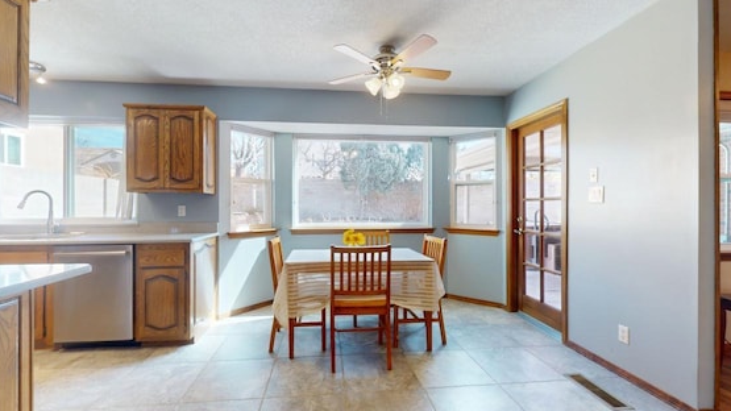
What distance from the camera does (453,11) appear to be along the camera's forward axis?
223 centimetres

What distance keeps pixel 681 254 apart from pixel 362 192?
2.98 meters

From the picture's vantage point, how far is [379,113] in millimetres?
3779

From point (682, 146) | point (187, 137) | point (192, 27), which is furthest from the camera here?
point (187, 137)

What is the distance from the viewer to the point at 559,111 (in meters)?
3.08

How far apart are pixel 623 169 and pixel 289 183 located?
3206 mm

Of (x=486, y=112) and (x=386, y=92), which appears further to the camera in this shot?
(x=486, y=112)

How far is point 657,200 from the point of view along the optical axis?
2.15m

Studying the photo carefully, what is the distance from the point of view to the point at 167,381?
2.25m

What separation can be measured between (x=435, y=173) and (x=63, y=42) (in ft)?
12.4

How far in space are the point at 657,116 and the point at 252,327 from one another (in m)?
3.53

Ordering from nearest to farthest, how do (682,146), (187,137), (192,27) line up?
(682,146)
(192,27)
(187,137)

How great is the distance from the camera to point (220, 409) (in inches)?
76.6

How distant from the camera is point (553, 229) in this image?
323cm

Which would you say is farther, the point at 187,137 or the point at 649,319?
the point at 187,137

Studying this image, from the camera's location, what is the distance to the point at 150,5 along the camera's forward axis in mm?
2119

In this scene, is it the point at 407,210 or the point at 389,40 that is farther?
the point at 407,210

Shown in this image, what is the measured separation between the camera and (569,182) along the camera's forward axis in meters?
2.92

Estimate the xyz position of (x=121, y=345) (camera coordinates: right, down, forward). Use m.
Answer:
(-2.04, 1.17, 2.77)

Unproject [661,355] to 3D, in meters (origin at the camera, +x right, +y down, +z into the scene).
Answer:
(1.78, 0.90, 2.12)

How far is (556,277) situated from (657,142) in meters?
1.46

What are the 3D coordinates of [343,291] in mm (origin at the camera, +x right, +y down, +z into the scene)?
(-168, 627, 2470)

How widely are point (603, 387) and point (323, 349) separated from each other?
1.93 meters
